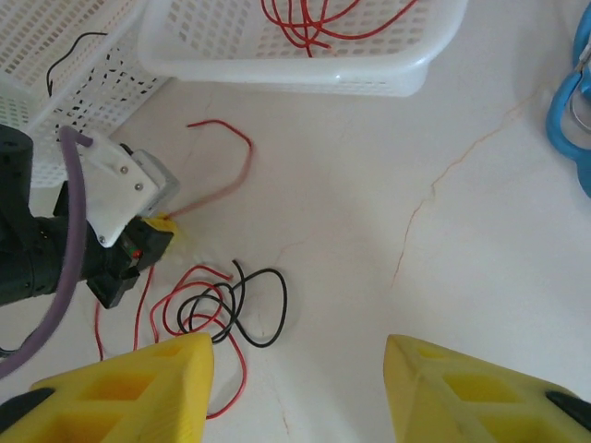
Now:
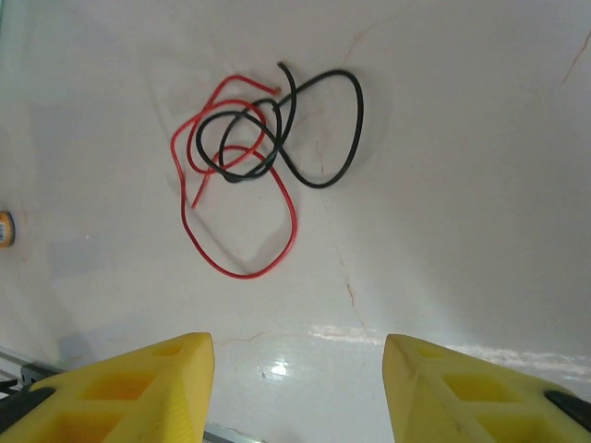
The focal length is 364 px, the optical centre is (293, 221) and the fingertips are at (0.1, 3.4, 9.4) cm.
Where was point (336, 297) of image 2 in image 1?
[275, 429]
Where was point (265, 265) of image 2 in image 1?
[222, 406]
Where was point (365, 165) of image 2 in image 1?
[291, 331]
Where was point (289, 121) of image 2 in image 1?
[241, 300]
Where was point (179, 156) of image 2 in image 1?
[155, 320]
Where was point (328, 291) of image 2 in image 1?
[270, 424]
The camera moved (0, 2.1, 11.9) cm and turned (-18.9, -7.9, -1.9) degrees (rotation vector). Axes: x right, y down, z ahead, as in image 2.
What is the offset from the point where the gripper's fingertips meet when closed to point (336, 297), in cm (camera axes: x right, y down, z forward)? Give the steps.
Same point in image 1: (275, 429)
Lens distortion: small, but the point shifts too little to triangulate reliably
Estimated depth ≈ 22.2 cm
Right of the camera = (x - centre x) × depth / focal length = (336 - 293) × 22.2 / 364 = 2.6 cm
Down from the camera = (y - centre y) × depth / focal length = (297 - 221) × 22.2 / 364 = 4.6 cm
From the fingertips = (right, down, depth) - fingertips = (2.6, 4.6, 22.2) - (0.1, 3.4, 9.4) = (2.5, 1.2, 12.8) cm
Is that point where the fingertips would close? no
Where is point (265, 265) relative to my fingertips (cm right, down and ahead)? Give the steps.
Same point in image 1: (222, 406)
Lens distortion: small
Corrected for the turn = (222, 406) rotated by (18.9, 7.9, 1.9) degrees = (274, 269)
Shift in x = 274 - 265 = 9 px, too small to triangulate
Estimated depth ≈ 25.2 cm
Right of the camera = (x - centre x) × depth / focal length = (265 - 293) × 25.2 / 364 = -1.9 cm
Down from the camera = (y - centre y) × depth / focal length = (265 - 221) × 25.2 / 364 = 3.0 cm
From the fingertips = (right, down, depth) - fingertips = (-1.9, 3.0, 25.2) - (0.1, 3.4, 9.4) = (-2.0, -0.4, 15.8) cm
Is that point where the fingertips would close? no
